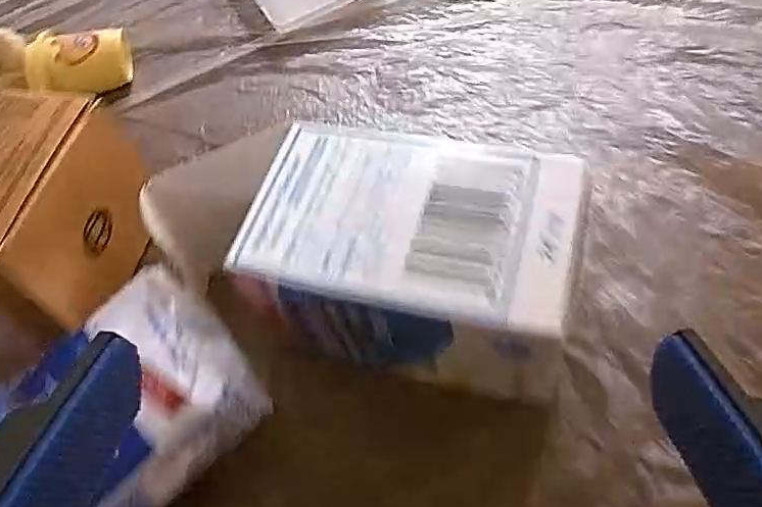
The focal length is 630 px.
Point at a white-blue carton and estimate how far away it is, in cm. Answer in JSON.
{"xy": [420, 249], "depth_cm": 13.6}
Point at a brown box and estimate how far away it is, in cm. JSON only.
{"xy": [43, 218], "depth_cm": 15.5}
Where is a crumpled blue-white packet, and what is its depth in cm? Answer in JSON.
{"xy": [171, 401], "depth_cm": 13.8}
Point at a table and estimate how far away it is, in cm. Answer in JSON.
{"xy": [737, 147], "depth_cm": 20.2}
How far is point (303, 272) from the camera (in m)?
0.137
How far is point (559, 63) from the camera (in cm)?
23.9
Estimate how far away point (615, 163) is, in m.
0.205
